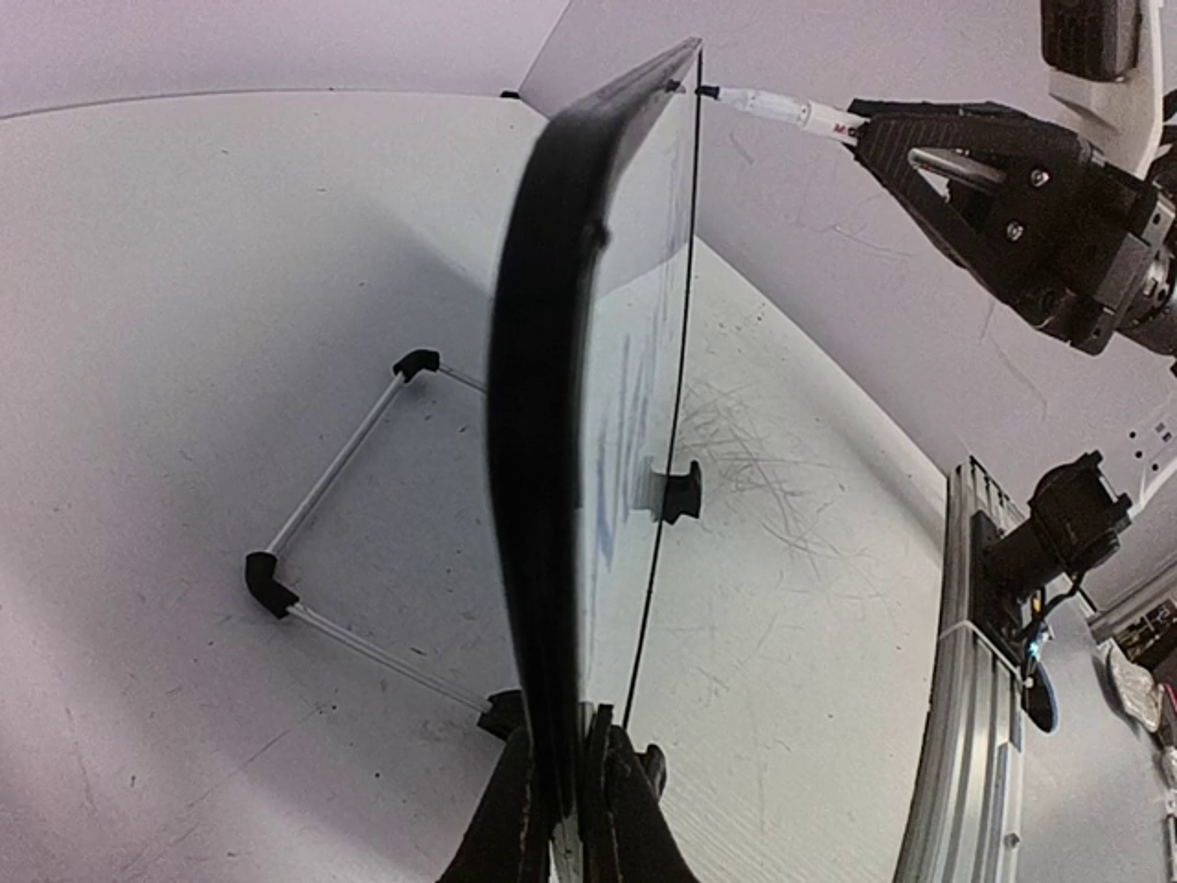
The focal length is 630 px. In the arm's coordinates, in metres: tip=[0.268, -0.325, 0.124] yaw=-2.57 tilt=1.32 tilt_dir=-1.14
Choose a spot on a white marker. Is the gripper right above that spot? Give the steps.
White marker: pixel (815, 118)
Spot straight below the gripper: (389, 842)
Offset right in the image ≈ 0.039 m
Offset up in the image ≈ 0.160 m
Image right, in the arm's axes = (cos(yaw), sin(yaw)) = (cos(-2.57), sin(-2.57)) = (-0.841, -0.541)
Image up, in the arm's axes = (-sin(yaw), cos(yaw)) = (0.541, -0.841)
Move = offset right × image right + offset up × image up = 0.039 × (-0.841, -0.541) + 0.160 × (0.541, -0.841) = (0.054, -0.156) m
New position = tip + move = (0.268, -0.325) + (0.054, -0.156) = (0.322, -0.481) m
Distance to move = √(0.054² + (-0.156)²) = 0.165 m
Lined up (within 0.02 m)? 0.165 ≥ 0.02, so no
